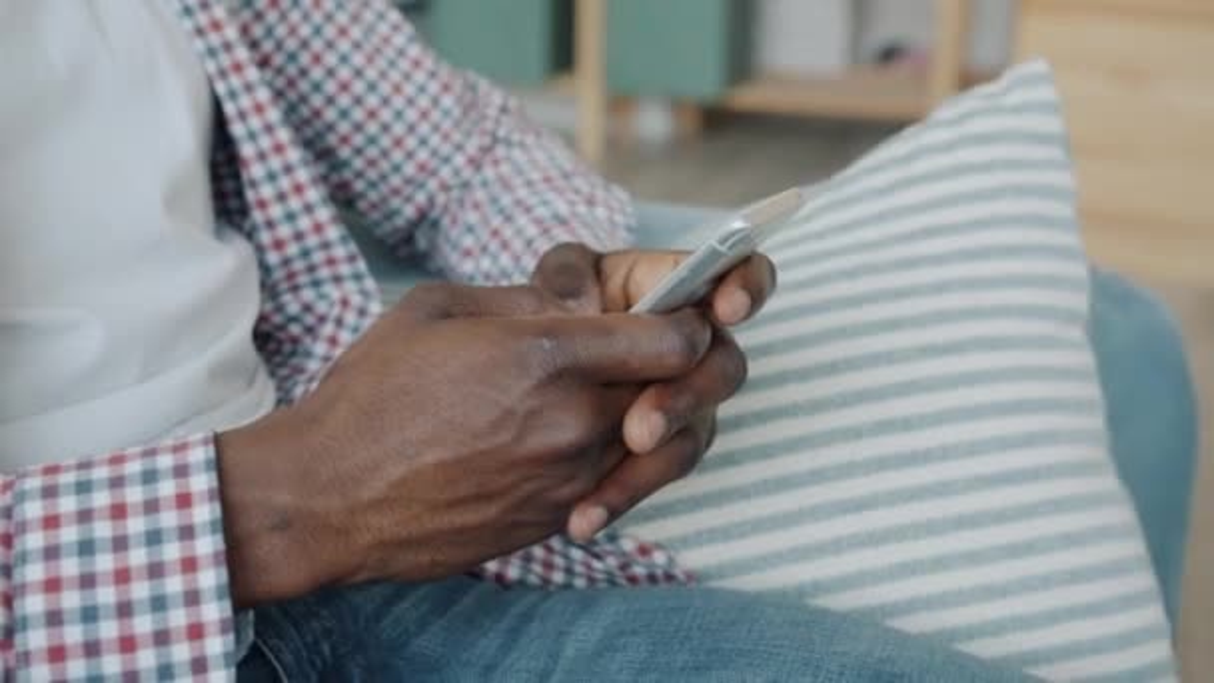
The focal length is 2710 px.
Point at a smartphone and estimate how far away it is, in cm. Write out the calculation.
Pixel: (723, 252)
Edges: (631, 312), (803, 190)
Span in pixels = √((803 − 631)² + (312 − 190)²) = 211 px
Real span ≈ 8.5 cm
Distance = focal length × real span / span in pixels = 2710 × 8.5 / 211 = 109.2 cm
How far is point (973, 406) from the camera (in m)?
1.299
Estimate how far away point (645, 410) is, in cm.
111.4
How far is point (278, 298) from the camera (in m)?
1.404
